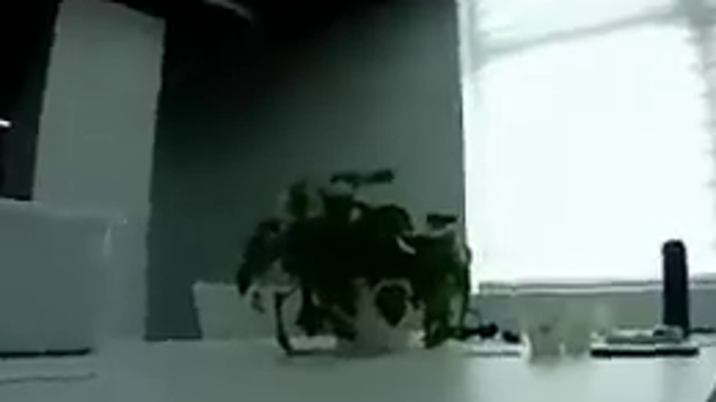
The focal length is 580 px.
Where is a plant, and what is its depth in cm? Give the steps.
Location: (337, 246)
Opposite edges: (240, 261), (466, 257)
Size in the image = sqrt((466 - 240)^2 + (261 - 257)^2) = 226 px
True size: about 38.6 cm
Depth = focal length * true size / size in the image = 580 * 38.6 / 226 = 99.1 cm
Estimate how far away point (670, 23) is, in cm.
207.3
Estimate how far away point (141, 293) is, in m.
3.058
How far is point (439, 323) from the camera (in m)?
0.989
